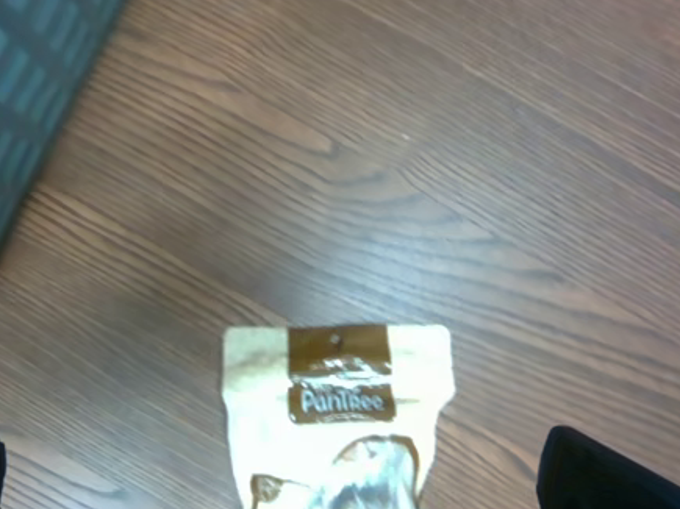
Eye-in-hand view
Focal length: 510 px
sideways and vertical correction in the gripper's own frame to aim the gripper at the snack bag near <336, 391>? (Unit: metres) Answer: Shift 0.049 m to the right and 0.150 m down.
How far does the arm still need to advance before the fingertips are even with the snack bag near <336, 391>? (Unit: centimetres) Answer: 20.4 cm.
